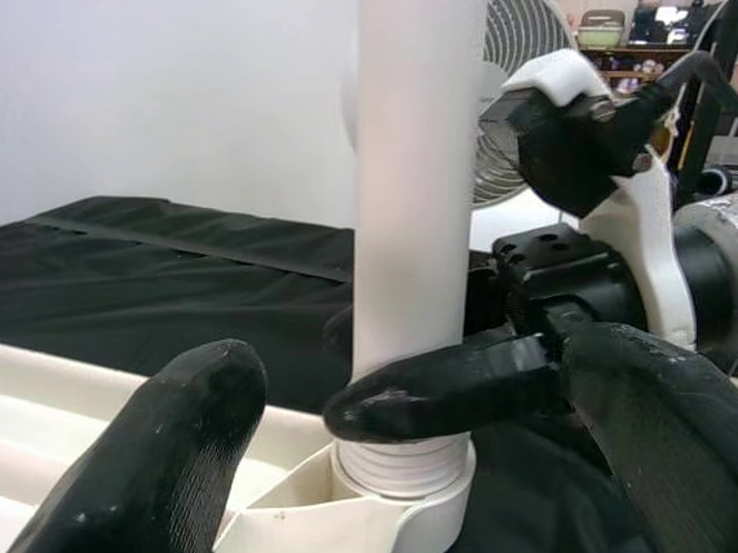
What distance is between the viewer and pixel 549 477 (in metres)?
0.229

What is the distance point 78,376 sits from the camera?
242 mm

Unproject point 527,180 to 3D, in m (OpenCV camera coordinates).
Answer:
(0.051, -0.031, 0.169)

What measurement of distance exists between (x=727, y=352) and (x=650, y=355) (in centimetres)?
12.7

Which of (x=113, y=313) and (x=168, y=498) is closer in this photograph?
(x=168, y=498)

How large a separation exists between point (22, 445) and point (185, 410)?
204 mm

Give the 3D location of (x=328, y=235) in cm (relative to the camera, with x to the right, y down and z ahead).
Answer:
(-3.7, -3.8, 48.9)

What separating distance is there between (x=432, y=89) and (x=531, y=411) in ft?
0.317

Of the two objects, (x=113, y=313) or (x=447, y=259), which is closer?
(x=447, y=259)

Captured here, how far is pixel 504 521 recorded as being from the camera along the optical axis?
0.686 ft

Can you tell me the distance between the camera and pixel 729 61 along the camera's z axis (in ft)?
1.958

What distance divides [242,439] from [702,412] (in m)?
0.070

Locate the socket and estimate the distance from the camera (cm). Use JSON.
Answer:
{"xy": [433, 531], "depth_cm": 18.6}

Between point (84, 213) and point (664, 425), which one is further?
point (84, 213)

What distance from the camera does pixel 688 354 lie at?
7.7 centimetres

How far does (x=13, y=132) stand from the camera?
524mm

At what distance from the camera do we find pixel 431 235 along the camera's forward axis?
15.4cm

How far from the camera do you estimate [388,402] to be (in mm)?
149
